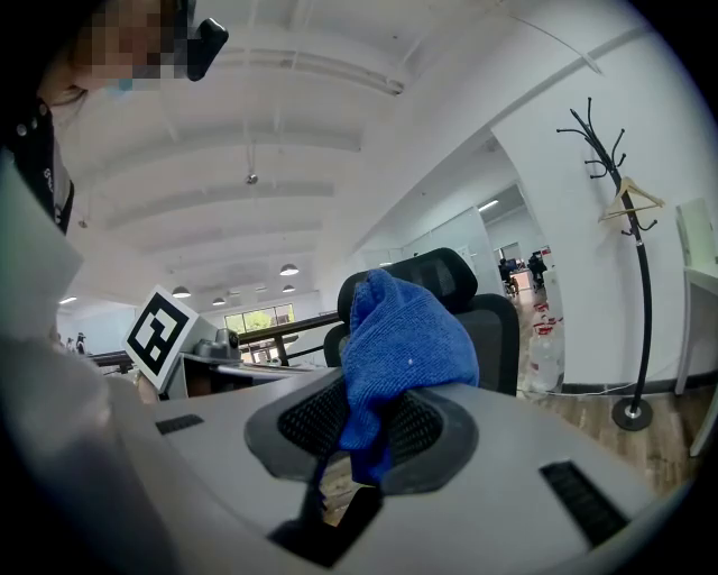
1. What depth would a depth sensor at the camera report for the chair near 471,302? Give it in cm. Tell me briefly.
Roughly 38.8 cm.
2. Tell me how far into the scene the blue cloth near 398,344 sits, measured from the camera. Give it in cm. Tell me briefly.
I'd say 8.4 cm.
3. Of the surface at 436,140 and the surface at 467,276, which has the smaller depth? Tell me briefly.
The surface at 467,276 is closer.
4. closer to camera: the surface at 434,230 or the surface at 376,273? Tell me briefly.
The surface at 376,273, it seems.
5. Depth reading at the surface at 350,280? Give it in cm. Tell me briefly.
Somewhere near 48.5 cm.
